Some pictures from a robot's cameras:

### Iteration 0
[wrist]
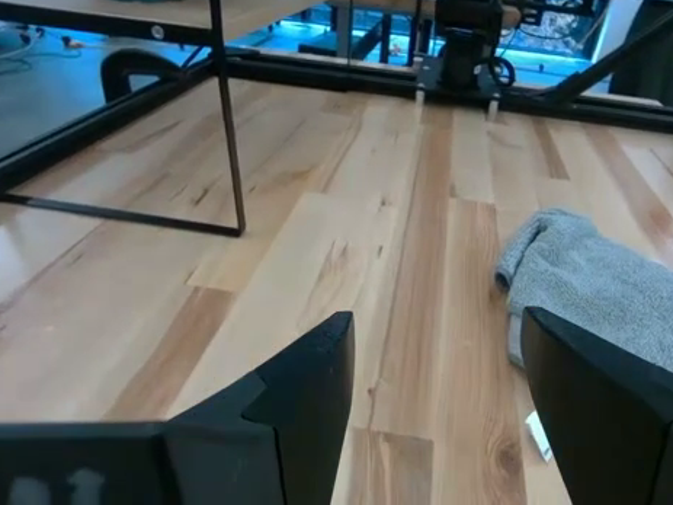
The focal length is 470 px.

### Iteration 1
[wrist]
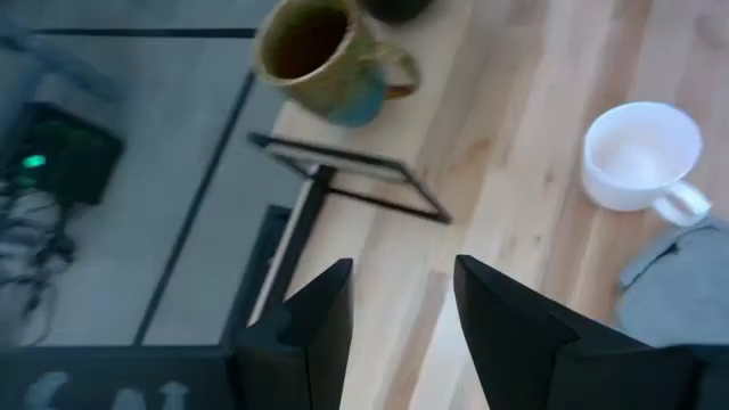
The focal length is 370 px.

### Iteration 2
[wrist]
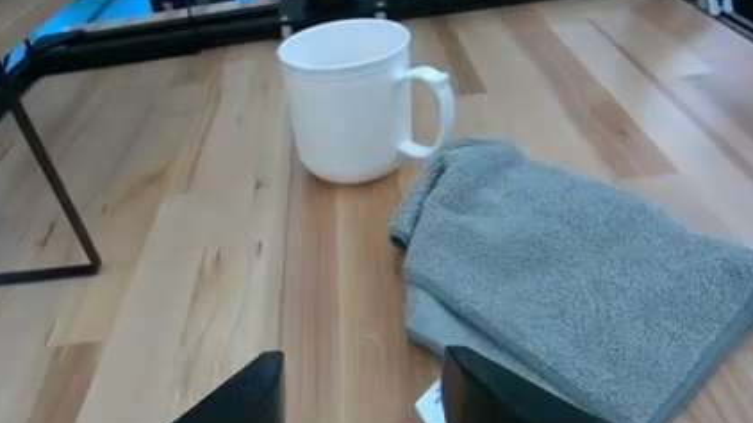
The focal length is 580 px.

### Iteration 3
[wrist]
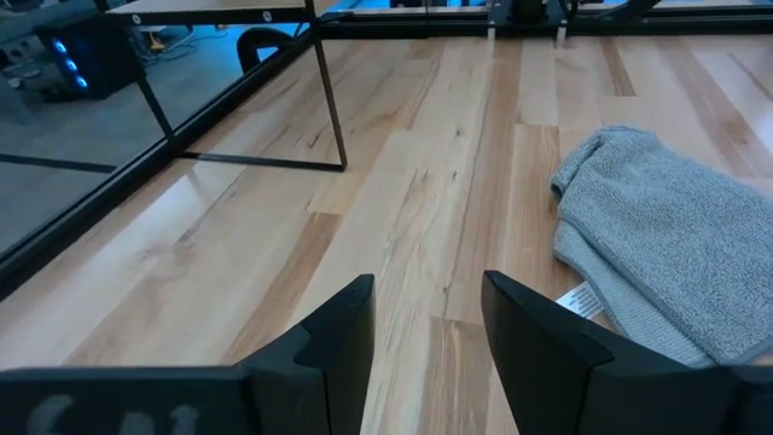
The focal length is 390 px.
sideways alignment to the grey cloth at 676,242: right by 18.4 centimeters
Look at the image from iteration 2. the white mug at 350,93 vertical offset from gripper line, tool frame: up by 3.8 centimeters
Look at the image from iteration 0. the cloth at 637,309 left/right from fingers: right by 14.8 centimeters
